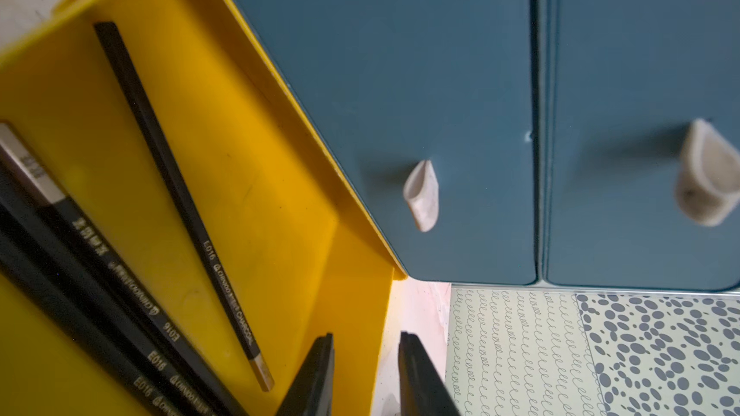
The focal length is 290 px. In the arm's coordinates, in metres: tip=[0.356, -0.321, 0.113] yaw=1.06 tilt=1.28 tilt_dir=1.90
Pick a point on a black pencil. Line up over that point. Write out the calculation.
Black pencil: pixel (115, 50)
Where the gripper would land: (190, 337)
Gap right in the image ≈ -0.056 m
Gap up in the image ≈ 0.097 m
Image right, in the arm's axes = (cos(yaw), sin(yaw)) = (cos(1.06), sin(1.06)) = (0.489, 0.872)
Image up, in the arm's axes = (-sin(yaw), cos(yaw)) = (-0.872, 0.489)
Move = gap right × image right + gap up × image up = -0.056 × (0.489, 0.872) + 0.097 × (-0.872, 0.489) = (-0.112, -0.001) m
Target = tip + move = (0.356, -0.321) + (-0.112, -0.001) = (0.244, -0.322) m
Length of the move = √((-0.112)² + (-0.001)²) = 0.112 m
Lined up before the move (within 0.02 m)? 0.112 ≥ 0.02, so no
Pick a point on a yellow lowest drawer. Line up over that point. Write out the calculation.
Yellow lowest drawer: pixel (311, 267)
Where the gripper would land: (190, 337)
Gap right in the image ≈ 0.082 m
Gap up in the image ≈ 0.034 m
Image right, in the arm's axes = (cos(yaw), sin(yaw)) = (cos(1.06), sin(1.06)) = (0.489, 0.872)
Image up, in the arm's axes = (-sin(yaw), cos(yaw)) = (-0.872, 0.489)
Move = gap right × image right + gap up × image up = 0.082 × (0.489, 0.872) + 0.034 × (-0.872, 0.489) = (0.010, 0.088) m
Target = tip + move = (0.356, -0.321) + (0.010, 0.088) = (0.366, -0.233) m
Length of the move = √(0.010² + 0.088²) = 0.089 m
Lined up before the move (within 0.02 m)? 0.089 ≥ 0.02, so no
